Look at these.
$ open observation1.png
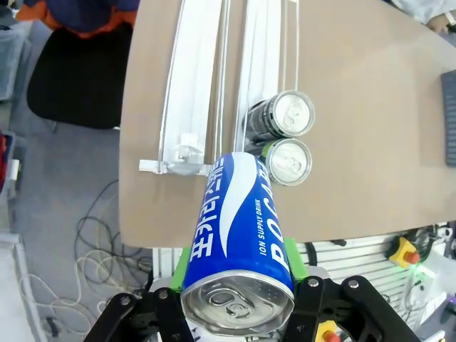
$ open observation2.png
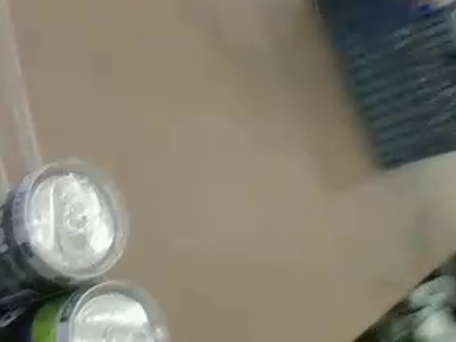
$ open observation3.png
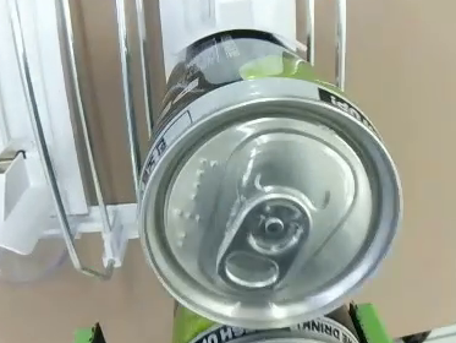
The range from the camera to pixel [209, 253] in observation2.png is 53 centimeters.
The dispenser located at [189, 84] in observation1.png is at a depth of 40 centimeters.
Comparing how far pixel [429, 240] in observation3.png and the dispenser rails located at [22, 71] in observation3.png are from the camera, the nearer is the dispenser rails located at [22, 71] in observation3.png.
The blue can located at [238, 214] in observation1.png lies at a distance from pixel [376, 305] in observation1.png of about 7 centimeters.
